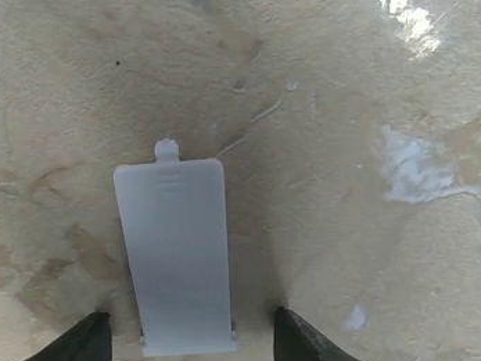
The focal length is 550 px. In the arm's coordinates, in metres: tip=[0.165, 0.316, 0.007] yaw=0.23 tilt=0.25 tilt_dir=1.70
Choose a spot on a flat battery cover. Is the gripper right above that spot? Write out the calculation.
Flat battery cover: pixel (175, 253)
Where the gripper would land: (188, 319)
Gap right in the picture ≈ -0.004 m
Gap up in the picture ≈ 0.023 m
Picture right, in the arm's axes = (cos(yaw), sin(yaw)) = (cos(0.23), sin(0.23)) = (0.974, 0.228)
Picture up, in the arm's axes = (-sin(yaw), cos(yaw)) = (-0.228, 0.974)
Move = gap right · picture right + gap up · picture up = -0.004 · (0.974, 0.228) + 0.023 · (-0.228, 0.974) = (-0.009, 0.021) m
Goal = tip + move = (0.165, 0.316) + (-0.009, 0.021) = (0.156, 0.337) m
Length of the move = √((-0.009)² + 0.021²) = 0.023 m
Lined up (within 0.02 m)? 0.023 ≥ 0.02, so no
